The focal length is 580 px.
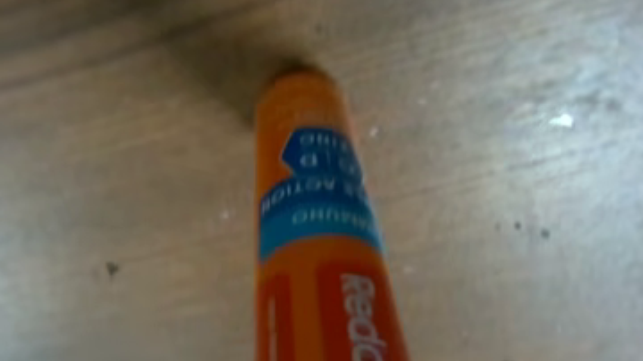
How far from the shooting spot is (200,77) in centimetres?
16.1

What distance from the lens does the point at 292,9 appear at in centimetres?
15.3

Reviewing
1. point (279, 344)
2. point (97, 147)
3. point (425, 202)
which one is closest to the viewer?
point (279, 344)

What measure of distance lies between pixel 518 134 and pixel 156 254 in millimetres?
126

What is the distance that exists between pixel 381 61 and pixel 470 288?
102mm

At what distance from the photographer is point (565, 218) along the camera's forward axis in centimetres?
20.5

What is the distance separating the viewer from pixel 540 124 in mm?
181

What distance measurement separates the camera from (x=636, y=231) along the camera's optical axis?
8.32 inches

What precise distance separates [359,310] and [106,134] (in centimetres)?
10.9

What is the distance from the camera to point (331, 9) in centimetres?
15.4

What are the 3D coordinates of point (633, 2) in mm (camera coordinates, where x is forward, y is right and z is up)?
(161, 82, 47)

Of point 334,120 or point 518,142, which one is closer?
point 334,120

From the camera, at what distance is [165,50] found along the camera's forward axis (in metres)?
0.156

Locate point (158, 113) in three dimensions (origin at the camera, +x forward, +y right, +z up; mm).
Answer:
(167, -48, 20)

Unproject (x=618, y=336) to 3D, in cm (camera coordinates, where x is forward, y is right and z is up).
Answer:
(24.7, 12.2, -6.5)

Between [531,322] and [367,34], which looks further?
[531,322]

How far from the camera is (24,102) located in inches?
6.32

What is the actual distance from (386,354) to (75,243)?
141 millimetres

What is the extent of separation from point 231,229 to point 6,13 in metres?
0.094

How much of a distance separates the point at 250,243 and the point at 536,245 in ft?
0.332

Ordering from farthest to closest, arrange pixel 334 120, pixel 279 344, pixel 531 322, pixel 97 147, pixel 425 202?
pixel 531 322 > pixel 425 202 > pixel 97 147 > pixel 334 120 > pixel 279 344

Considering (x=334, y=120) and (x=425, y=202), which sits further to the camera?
(x=425, y=202)

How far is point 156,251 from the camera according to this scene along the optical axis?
0.652 ft
